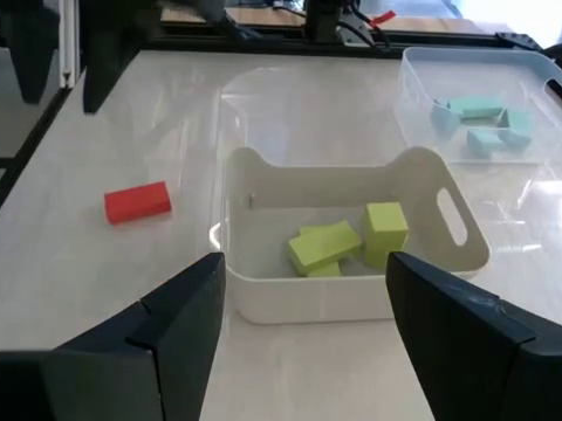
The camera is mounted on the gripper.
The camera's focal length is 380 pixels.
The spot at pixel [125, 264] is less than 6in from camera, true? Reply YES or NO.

NO

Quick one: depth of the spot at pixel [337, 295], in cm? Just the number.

27.1

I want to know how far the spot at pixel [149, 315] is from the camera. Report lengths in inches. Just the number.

2.7

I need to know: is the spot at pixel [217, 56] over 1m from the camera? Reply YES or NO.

NO

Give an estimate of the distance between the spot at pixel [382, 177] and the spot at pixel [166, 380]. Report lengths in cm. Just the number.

33.6

